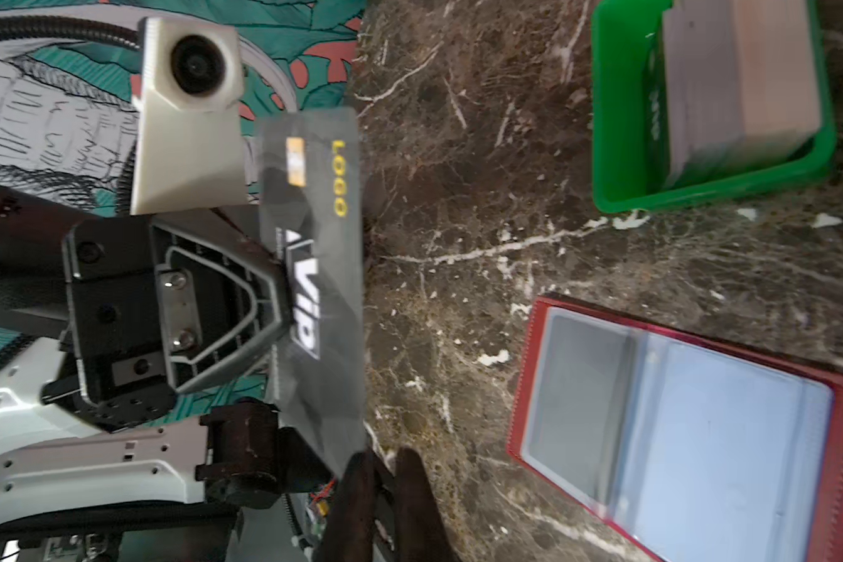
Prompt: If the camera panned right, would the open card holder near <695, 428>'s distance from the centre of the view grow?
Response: no

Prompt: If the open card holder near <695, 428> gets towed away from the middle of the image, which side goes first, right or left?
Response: right

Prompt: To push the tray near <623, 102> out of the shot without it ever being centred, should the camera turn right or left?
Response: left

